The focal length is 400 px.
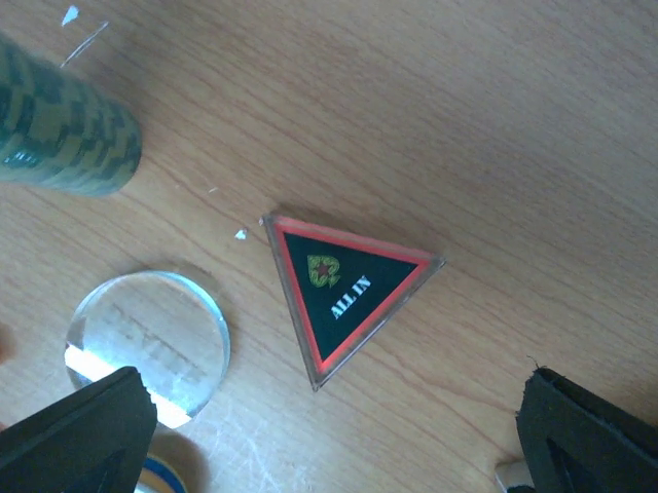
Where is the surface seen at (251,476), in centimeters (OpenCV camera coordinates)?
(-3.2, 9.3, 16.2)

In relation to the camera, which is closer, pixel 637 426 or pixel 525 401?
pixel 637 426

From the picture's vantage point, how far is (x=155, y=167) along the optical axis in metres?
0.155

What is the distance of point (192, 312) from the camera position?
0.156m

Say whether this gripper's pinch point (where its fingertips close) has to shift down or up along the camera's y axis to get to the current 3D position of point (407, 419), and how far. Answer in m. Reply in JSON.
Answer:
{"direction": "down", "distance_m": 0.035}

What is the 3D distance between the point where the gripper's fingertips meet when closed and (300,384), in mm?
69

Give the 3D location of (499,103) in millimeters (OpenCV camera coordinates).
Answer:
(64, -54, 151)

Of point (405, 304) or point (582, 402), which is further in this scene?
point (405, 304)

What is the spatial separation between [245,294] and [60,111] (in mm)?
85

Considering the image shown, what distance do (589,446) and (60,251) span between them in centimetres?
17.9

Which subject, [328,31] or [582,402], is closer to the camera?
[582,402]

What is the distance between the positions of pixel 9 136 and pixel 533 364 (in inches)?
7.24

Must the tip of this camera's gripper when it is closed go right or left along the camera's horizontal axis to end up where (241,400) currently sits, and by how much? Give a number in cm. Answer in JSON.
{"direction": "left", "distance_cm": 3.6}

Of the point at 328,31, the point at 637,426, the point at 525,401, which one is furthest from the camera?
the point at 328,31

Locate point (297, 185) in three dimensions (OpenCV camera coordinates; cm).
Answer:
(-1.2, -2.3, 15.5)

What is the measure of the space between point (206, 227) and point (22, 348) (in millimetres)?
90

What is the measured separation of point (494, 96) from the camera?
0.151 metres

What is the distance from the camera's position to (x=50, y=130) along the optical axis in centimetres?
10.8

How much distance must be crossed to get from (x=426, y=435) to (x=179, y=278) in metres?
0.116

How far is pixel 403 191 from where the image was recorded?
154 mm

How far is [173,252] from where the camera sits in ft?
0.516

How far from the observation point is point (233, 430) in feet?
0.528

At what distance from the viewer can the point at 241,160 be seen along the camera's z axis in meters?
0.155

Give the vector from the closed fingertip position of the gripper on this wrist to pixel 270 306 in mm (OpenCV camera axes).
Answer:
(-24, -10, 63)

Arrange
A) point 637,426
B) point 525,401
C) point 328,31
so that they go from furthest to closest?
point 328,31, point 525,401, point 637,426

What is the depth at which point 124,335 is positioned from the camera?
158mm

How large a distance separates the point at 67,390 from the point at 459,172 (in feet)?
0.586
